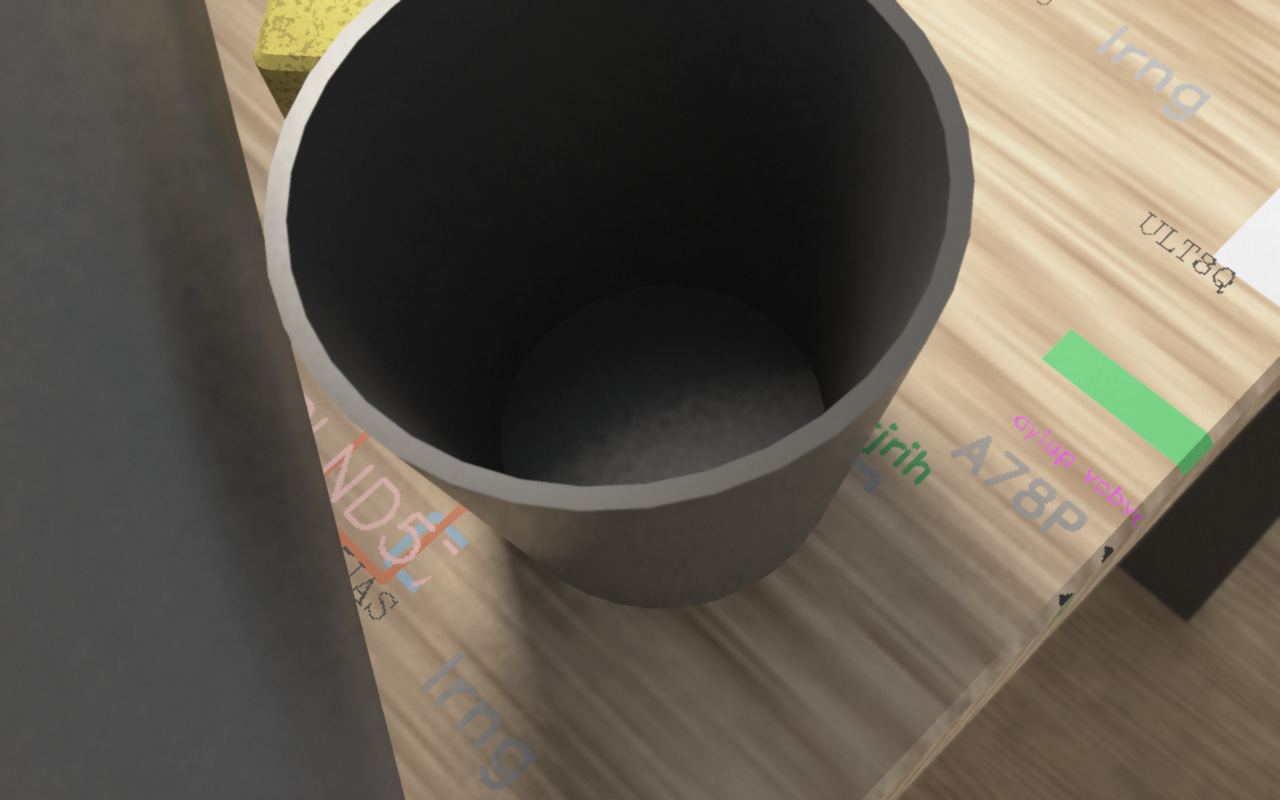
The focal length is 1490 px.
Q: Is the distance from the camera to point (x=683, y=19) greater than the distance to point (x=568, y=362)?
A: nope
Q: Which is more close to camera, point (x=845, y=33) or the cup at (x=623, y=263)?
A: point (x=845, y=33)
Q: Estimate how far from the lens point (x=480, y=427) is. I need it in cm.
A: 25.8 centimetres
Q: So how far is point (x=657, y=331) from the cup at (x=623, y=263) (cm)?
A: 1.4 centimetres
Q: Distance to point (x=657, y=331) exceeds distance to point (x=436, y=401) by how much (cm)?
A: 3.8 centimetres
